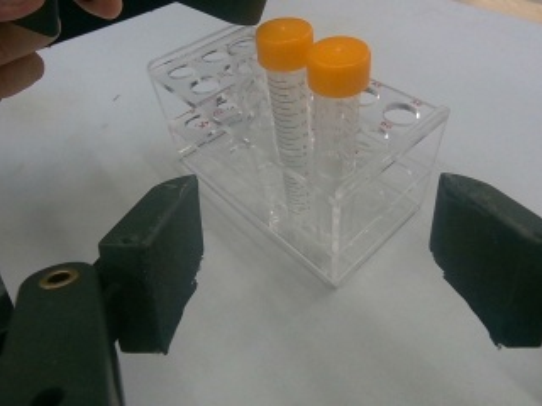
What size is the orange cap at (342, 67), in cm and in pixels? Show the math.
Real size ≈ 2.0 cm
Opposite edges: (307, 67), (370, 67)
Apparent size = 370 - 307 = 63 px
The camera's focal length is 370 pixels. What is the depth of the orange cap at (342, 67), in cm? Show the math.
Distance = focal length · real size / apparent size = 370 · 2.0 / 63 = 11.7 cm
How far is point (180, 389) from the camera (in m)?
0.169
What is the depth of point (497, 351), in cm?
17.1
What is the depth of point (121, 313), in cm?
7.2
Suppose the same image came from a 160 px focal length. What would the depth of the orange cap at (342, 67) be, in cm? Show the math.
Distance = focal length · real size / apparent size = 160 · 2.0 / 63 = 5.1 cm
